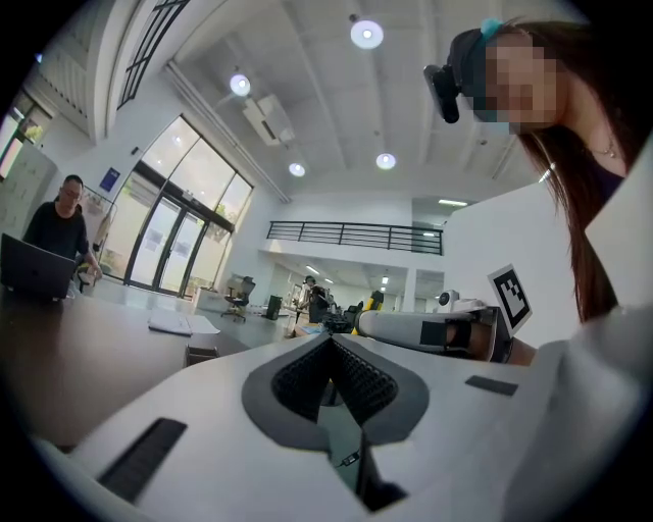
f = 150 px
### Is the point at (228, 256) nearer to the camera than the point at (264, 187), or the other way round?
point at (228, 256)

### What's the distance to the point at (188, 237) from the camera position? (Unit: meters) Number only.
3.28

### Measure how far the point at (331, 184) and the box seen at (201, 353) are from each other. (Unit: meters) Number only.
6.07

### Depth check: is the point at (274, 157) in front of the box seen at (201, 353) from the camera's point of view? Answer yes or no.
no

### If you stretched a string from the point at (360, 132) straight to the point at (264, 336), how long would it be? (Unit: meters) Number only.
6.05

